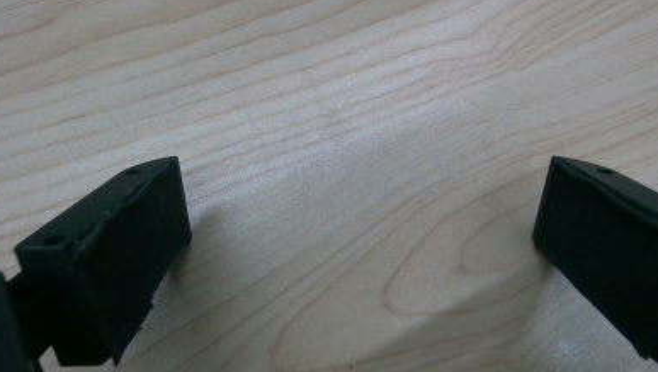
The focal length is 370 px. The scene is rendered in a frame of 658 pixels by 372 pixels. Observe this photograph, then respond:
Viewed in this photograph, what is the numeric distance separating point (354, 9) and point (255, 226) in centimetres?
8.3

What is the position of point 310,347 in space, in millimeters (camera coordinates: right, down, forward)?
(-4, 38, 88)

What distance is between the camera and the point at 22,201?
103 mm

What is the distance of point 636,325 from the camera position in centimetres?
6.4

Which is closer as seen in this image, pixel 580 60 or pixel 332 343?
pixel 332 343

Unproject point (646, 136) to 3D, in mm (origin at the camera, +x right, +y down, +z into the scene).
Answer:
(96, -15, 108)

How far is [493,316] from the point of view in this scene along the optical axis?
9.0 cm

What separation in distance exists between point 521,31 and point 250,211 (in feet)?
0.353

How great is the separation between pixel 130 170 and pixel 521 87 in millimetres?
113

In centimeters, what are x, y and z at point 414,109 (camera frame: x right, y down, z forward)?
(2.6, -2.3, 11.2)

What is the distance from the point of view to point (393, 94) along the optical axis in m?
0.114

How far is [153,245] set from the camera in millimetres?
75

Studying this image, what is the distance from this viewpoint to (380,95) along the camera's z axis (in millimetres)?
114

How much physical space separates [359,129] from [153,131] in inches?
2.41

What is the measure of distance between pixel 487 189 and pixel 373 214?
0.108 ft

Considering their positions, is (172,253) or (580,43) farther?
(580,43)

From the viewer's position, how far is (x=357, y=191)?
102mm

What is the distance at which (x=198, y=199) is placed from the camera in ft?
0.336

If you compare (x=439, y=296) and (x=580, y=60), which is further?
(x=580, y=60)

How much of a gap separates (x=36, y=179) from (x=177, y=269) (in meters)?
0.051

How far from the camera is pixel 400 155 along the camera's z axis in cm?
10.6
